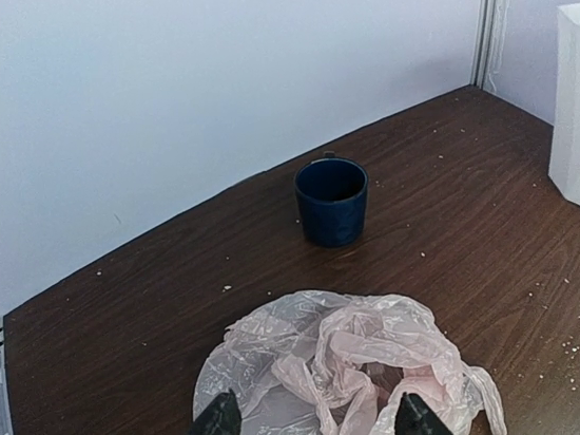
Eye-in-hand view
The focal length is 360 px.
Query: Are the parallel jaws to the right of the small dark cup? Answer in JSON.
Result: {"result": false}
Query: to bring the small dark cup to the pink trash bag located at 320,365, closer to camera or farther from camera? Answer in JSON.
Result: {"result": "closer"}
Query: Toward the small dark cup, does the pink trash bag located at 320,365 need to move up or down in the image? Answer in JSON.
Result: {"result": "up"}
